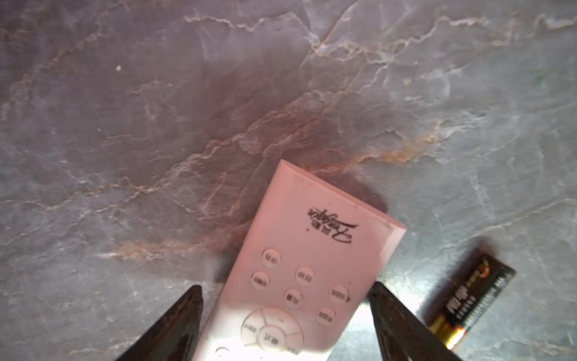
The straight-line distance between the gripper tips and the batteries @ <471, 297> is 8.0 centimeters.
